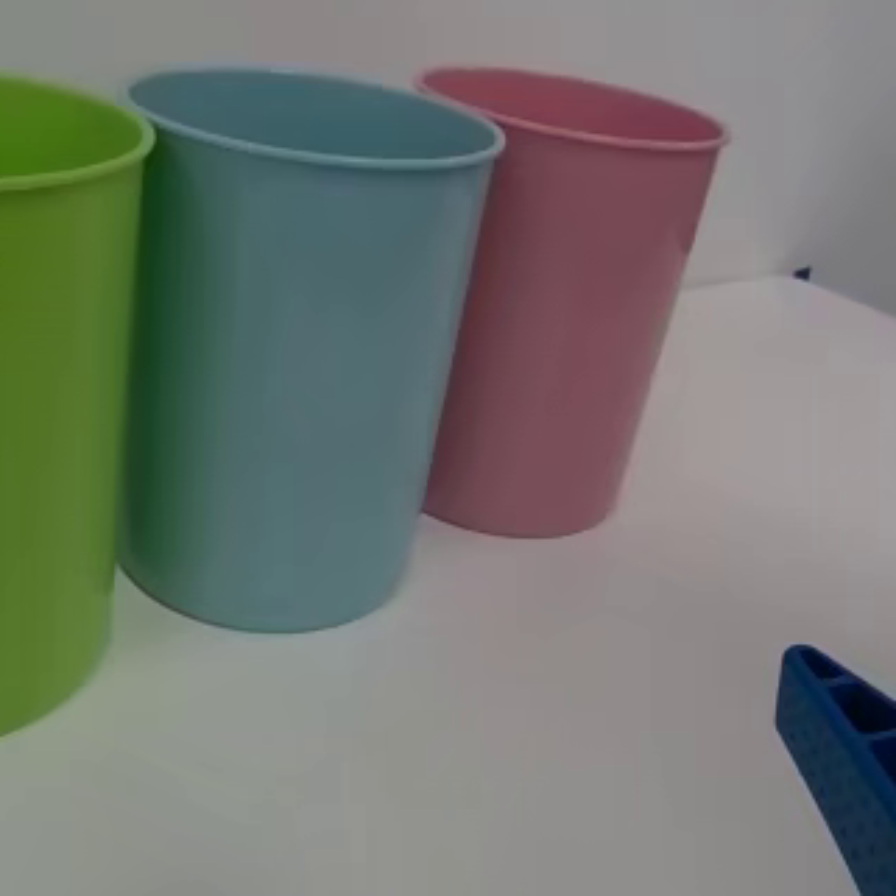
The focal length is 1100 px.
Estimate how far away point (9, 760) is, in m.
0.406
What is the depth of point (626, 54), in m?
0.815
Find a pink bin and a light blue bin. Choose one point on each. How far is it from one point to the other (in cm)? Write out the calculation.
Pink bin: pixel (590, 227), depth ~ 51.7 cm
Light blue bin: pixel (300, 297), depth ~ 41.7 cm
Offset across the image ~ 13.6 cm
Depth offset = 51.7 - 41.7 = 10.0 cm
Total distance = sqrt(offset across the image**2 + depth offset**2) = sqrt(13.6**2 + 10.0**2) = 16.9 cm
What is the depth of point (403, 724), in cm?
45.1
